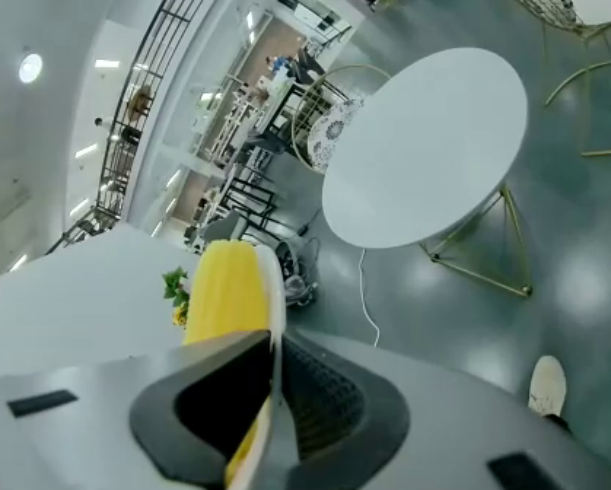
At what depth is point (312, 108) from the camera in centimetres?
208.9

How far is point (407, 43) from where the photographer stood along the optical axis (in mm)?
1845

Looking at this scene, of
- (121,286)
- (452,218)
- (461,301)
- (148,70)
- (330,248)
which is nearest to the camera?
(452,218)

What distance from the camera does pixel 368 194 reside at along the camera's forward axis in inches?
17.67

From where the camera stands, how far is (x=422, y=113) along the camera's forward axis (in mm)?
389

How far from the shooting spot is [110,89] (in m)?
3.224

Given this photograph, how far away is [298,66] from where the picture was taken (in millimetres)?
1733

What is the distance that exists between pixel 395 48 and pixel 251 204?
2972mm

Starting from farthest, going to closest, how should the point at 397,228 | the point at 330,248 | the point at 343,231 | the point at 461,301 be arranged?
the point at 330,248 → the point at 461,301 → the point at 343,231 → the point at 397,228

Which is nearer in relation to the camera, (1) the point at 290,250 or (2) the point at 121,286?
(1) the point at 290,250

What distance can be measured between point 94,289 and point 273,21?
22.763ft

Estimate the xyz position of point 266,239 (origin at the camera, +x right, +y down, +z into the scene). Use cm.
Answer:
(-49.9, -6.3, 276.5)

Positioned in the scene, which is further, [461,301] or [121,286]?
[121,286]

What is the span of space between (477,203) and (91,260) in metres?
3.787

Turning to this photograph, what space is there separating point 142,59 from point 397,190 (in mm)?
5754

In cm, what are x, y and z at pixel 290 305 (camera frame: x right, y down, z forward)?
(-11.1, 48.1, 172.5)

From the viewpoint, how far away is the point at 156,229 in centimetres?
504.8

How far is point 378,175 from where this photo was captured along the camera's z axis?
0.444 metres

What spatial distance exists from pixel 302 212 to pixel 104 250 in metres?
3.072

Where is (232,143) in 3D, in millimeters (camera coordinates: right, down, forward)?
(-1607, -2269, 4439)

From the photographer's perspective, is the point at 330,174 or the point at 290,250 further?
the point at 290,250

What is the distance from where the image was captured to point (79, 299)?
1.744 meters

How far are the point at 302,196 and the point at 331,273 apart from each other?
46.82 inches
